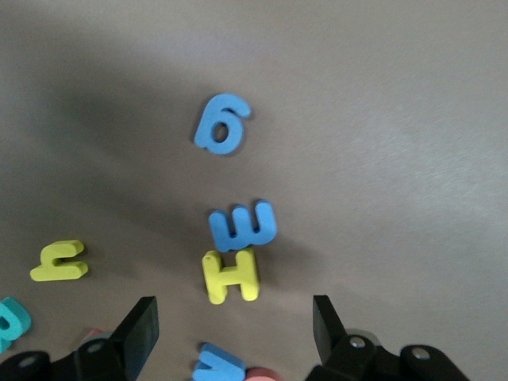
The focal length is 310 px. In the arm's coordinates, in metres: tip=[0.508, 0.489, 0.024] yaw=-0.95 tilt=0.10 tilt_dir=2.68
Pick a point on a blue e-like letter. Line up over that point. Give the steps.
Blue e-like letter: at (242, 224)
Spot straight below the gripper: (240, 286)
Gap right in the image ≈ 0.003 m
Gap up in the image ≈ 0.038 m
Image right, in the arm's axes = (cos(yaw), sin(yaw)) = (cos(-0.95), sin(-0.95)) = (0.582, -0.813)
Image up, in the arm's axes = (-sin(yaw), cos(yaw)) = (0.813, 0.582)
Move = gap right · image right + gap up · image up = 0.003 · (0.582, -0.813) + 0.038 · (0.813, 0.582) = (0.033, 0.020) m
Goal = tip + move = (0.508, 0.489) + (0.033, 0.020) = (0.541, 0.509) m
Length of the move = √(0.033² + 0.020²) = 0.039 m
Lined up to begin with (within 0.02 m)? 0.039 ≥ 0.02, so no
